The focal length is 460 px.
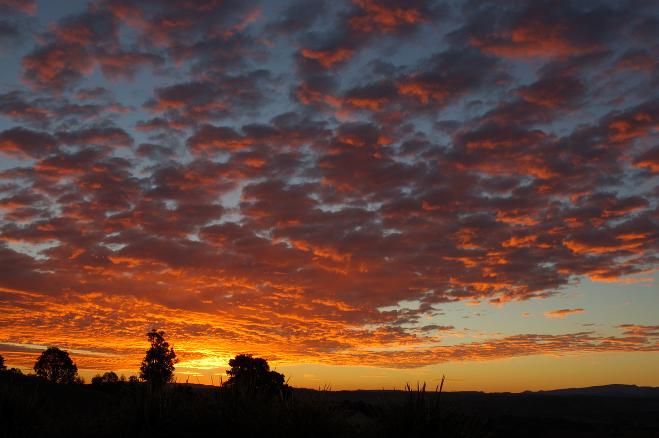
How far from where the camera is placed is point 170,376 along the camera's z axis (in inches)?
710

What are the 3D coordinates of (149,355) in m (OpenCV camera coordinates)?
(-29.92, 22.73, 77.06)

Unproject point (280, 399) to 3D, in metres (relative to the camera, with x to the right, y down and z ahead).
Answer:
(-1.45, 5.36, 13.75)

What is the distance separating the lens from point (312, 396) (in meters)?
13.3

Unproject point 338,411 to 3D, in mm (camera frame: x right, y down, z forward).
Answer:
(251, 5338, 12883)

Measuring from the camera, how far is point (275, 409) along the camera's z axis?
41.3 ft

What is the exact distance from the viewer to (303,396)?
1348 centimetres

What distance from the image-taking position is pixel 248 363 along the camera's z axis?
5847 centimetres

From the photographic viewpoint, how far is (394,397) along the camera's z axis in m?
11.8

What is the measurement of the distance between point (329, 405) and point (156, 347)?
7342cm

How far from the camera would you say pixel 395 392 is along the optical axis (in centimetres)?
1183

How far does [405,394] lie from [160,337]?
76.3 metres

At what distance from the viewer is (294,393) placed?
13.5 metres

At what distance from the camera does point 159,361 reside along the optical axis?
249 feet

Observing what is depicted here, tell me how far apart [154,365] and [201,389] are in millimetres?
65692
